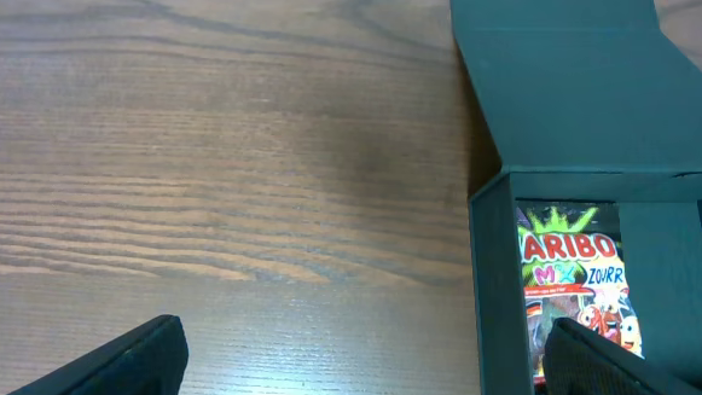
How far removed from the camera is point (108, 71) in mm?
353

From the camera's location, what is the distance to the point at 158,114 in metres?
0.343

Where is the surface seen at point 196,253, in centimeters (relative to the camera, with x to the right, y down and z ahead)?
(-12.3, 4.4, 31.5)

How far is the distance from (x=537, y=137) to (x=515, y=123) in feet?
0.058

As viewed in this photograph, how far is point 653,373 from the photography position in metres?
0.064

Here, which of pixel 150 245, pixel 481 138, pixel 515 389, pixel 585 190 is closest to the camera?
pixel 515 389

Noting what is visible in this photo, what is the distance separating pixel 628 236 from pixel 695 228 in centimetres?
5.8

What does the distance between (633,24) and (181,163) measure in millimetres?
440

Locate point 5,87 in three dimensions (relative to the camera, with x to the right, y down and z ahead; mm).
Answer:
(-302, -96, 348)

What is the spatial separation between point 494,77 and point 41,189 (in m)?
0.381

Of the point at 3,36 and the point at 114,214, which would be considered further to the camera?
the point at 3,36

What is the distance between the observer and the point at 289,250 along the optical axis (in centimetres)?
31.6

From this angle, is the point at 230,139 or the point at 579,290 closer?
the point at 579,290

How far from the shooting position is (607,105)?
0.951 ft

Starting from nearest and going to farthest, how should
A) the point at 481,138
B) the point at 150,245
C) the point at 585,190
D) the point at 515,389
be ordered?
the point at 515,389, the point at 585,190, the point at 150,245, the point at 481,138

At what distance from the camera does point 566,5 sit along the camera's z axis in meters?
0.374

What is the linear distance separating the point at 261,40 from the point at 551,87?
0.830 ft

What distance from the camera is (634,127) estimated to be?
274 millimetres

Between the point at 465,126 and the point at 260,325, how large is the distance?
0.780 feet

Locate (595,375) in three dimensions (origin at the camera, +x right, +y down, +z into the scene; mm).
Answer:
(47, 34, 74)

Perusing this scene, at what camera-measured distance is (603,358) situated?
7.2 cm

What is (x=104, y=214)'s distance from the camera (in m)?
0.322

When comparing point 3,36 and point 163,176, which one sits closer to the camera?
point 163,176
